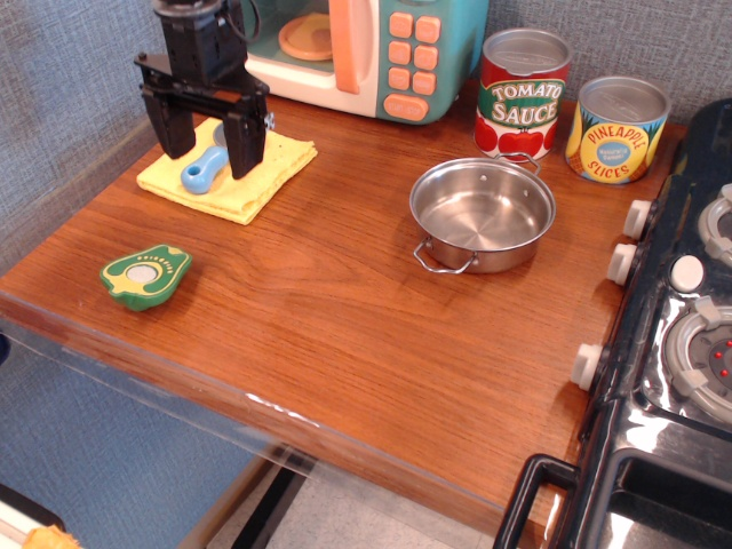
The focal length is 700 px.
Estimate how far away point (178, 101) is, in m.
0.458
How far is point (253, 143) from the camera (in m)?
0.463
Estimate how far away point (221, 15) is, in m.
0.420
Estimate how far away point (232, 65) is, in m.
0.445
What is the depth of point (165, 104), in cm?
45.7
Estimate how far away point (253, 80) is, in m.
0.431
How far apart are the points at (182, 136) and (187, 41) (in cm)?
8.6
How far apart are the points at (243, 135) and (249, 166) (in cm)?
3.5
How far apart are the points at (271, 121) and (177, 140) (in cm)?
8.3
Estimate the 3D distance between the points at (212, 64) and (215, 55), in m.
0.006
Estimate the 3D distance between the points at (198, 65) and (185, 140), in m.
0.080
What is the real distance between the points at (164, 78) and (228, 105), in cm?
5.1
